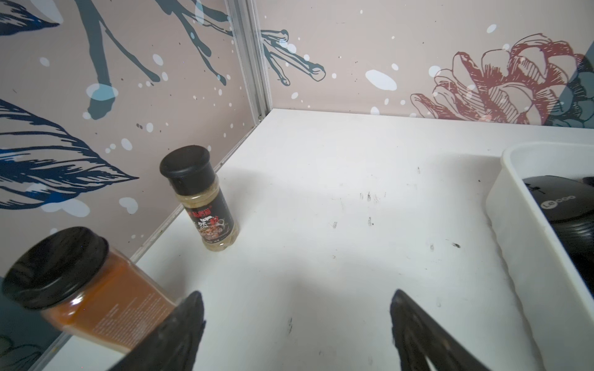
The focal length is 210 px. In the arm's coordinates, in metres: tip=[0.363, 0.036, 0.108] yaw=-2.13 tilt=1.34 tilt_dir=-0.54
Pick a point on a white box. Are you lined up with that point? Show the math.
White box: pixel (514, 224)
Where the gripper would land, going straight down: (307, 357)
Gap right in the picture ~ 0.175 m
Gap up in the picture ~ 0.068 m
Picture right, in the arm's axes = (cos(yaw), sin(yaw)) = (cos(-2.13), sin(-2.13)) = (-0.531, -0.848)
Picture up, in the arm's axes = (-sin(yaw), cos(yaw)) = (0.848, -0.531)
Move = gap right * picture right + gap up * picture up = 0.175 * (-0.531, -0.848) + 0.068 * (0.848, -0.531) = (-0.035, -0.185) m
Target = tip + move = (0.363, 0.036) + (-0.035, -0.185) = (0.328, -0.149) m
Length of the move = sqrt((-0.035)**2 + (-0.185)**2) = 0.188 m
Lined up (within 0.02 m)? 0.188 >= 0.02, so no
